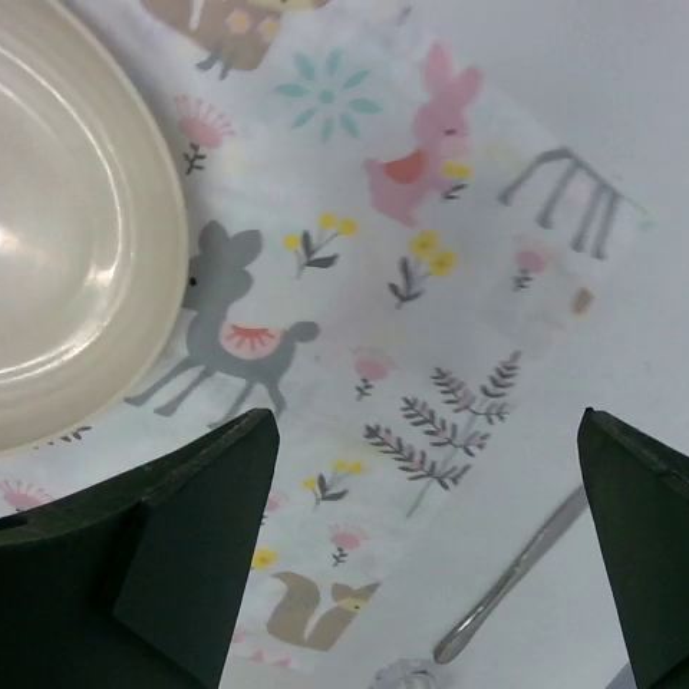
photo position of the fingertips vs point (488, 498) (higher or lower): higher
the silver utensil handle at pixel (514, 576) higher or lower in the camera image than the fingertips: lower
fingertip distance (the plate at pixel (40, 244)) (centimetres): 19
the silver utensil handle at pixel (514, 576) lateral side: right
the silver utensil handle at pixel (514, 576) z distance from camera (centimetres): 39
